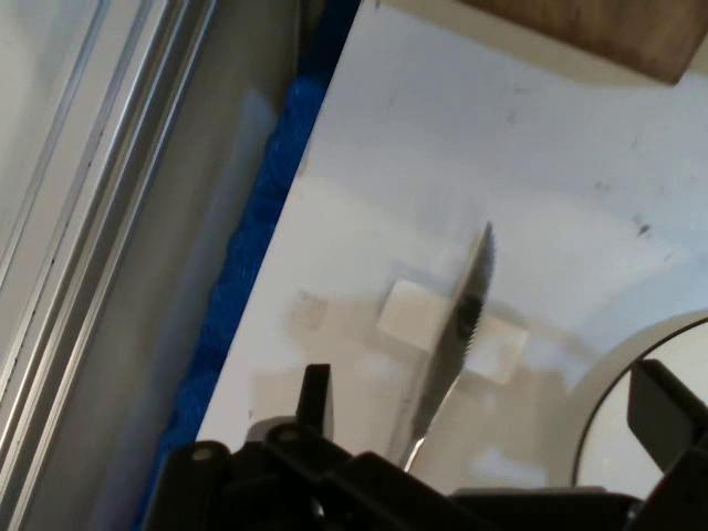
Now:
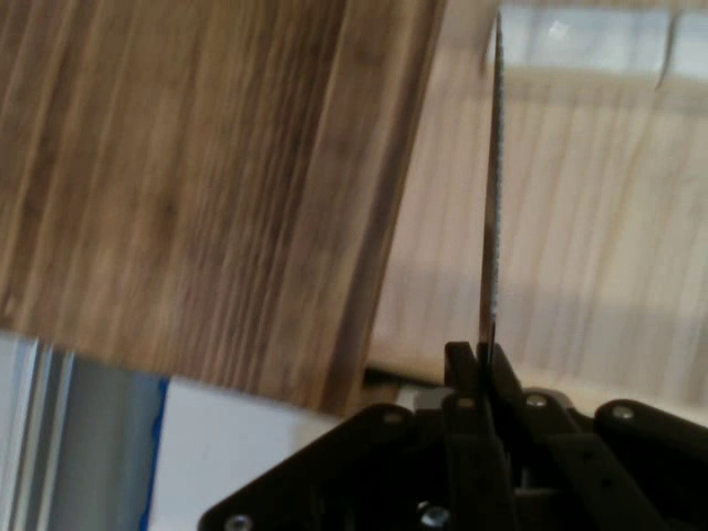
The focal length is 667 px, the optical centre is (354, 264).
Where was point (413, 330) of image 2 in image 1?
out of view
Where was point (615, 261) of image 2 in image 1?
out of view
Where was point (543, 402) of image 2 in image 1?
on the gripper
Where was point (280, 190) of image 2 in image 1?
out of view
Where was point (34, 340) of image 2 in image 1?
out of view
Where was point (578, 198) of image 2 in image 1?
out of view
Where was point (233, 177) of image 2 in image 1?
out of view
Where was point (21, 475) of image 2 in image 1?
[143, 95]
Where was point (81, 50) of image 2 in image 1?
out of view
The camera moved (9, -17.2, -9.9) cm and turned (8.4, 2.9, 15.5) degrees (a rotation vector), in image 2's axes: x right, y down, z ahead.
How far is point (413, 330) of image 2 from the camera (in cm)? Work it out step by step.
Match in image 1: out of view, so can't triangulate
Depth by eye ≈ 44.1 cm
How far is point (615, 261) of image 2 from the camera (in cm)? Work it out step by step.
Match in image 1: out of view, so can't triangulate
Depth by eye ≈ 41.4 cm
